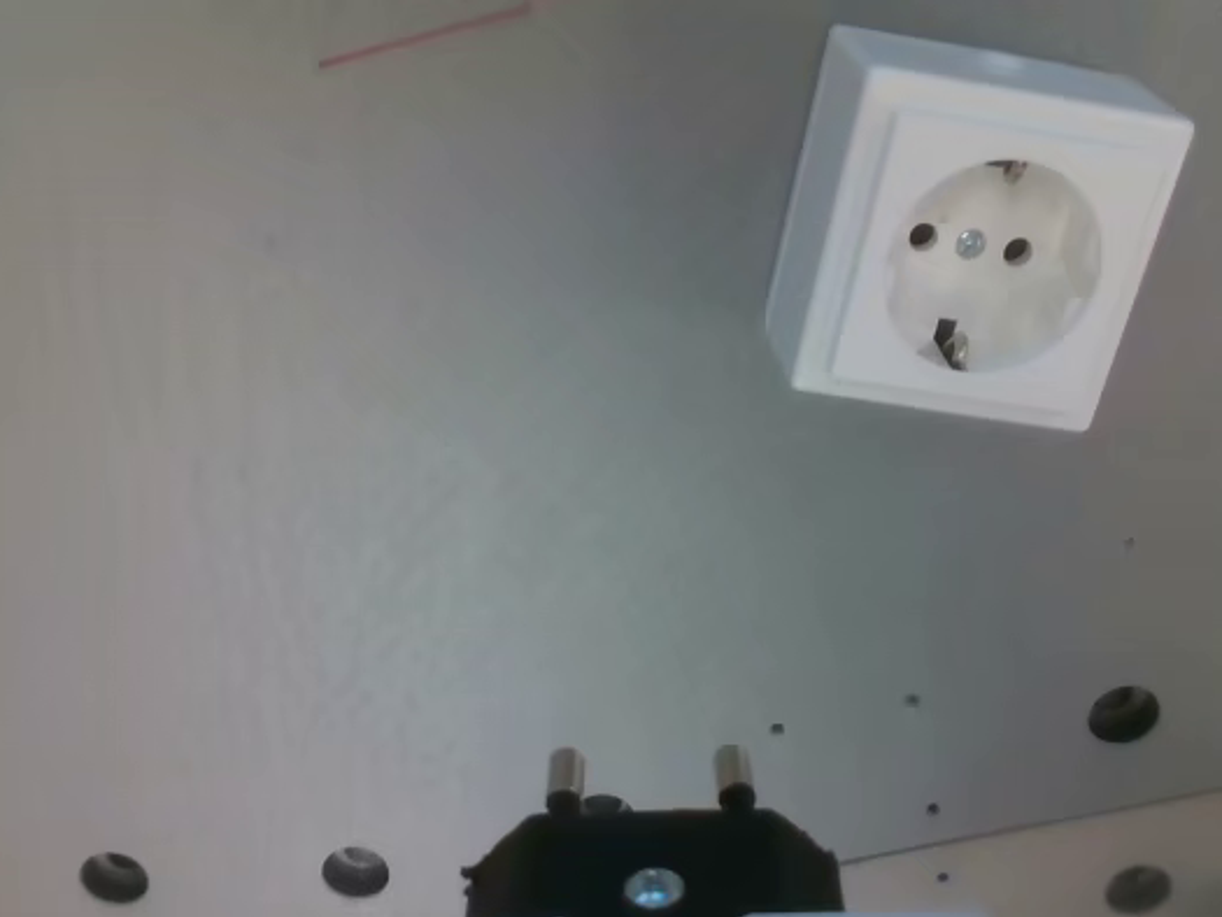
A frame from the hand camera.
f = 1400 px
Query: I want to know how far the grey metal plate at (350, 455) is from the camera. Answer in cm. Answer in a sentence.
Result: The z-distance from the camera to the grey metal plate at (350, 455) is 33.6 cm.
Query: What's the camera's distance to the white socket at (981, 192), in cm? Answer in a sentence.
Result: Measured from the camera, the white socket at (981, 192) is 27.2 cm away.
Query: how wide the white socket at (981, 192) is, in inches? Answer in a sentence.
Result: From the image, the width of the white socket at (981, 192) is estimated at 2.8 in.
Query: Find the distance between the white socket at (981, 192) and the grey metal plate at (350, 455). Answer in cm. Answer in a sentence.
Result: The direct distance between the white socket at (981, 192) and the grey metal plate at (350, 455) works out to 15.5 cm.
